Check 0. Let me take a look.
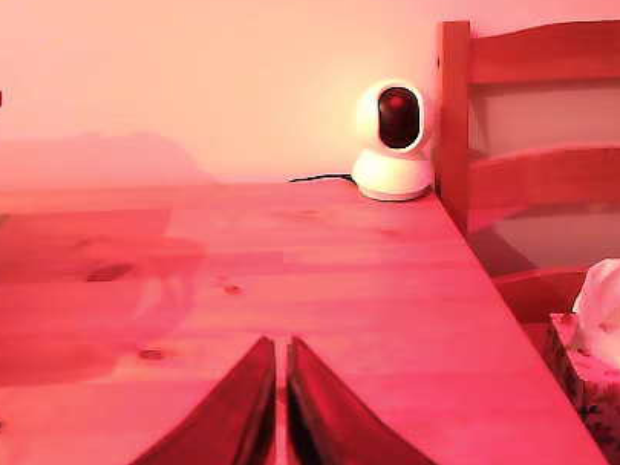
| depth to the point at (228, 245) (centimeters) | 65.2 |
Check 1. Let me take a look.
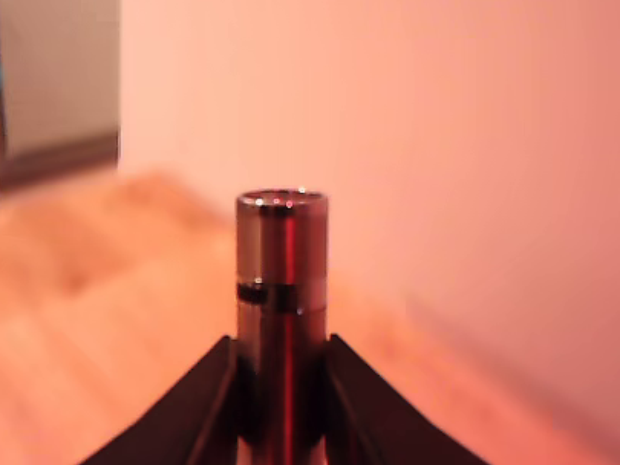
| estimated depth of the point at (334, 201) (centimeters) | 66.2 |
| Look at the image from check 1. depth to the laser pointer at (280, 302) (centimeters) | 11.4 |
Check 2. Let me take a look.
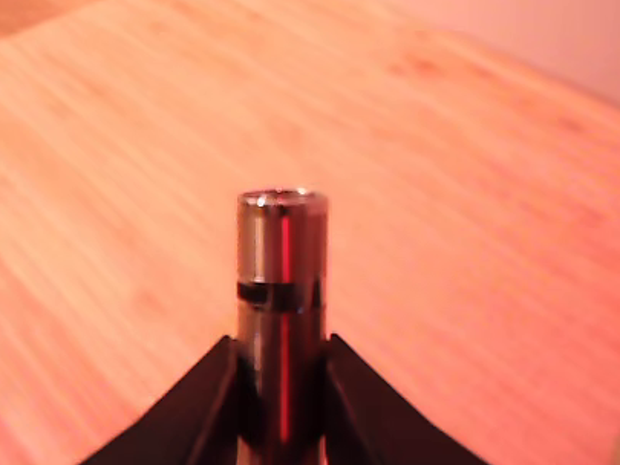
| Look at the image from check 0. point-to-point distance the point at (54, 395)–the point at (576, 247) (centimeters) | 66.0 |
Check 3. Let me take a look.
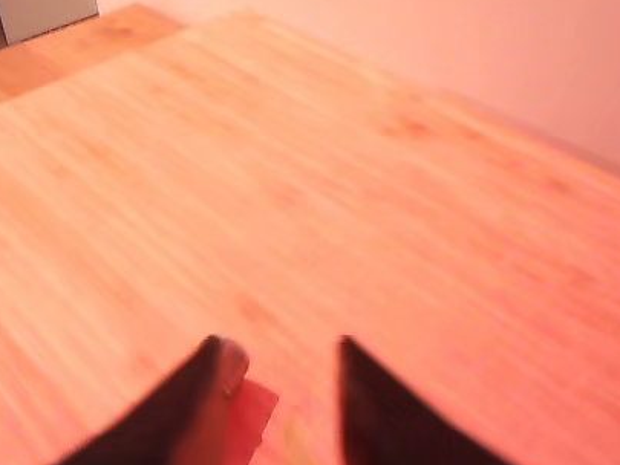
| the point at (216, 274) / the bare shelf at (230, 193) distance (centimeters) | 4.9 |
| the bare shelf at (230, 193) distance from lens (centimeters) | 29.6 |
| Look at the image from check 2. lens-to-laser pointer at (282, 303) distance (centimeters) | 12.5 |
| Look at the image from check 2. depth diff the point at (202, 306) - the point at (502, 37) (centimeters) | -23.0 |
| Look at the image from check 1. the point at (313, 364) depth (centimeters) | 11.9 |
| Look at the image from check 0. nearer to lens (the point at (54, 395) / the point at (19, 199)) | point at (54, 395) |
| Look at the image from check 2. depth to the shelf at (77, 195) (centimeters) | 25.9 |
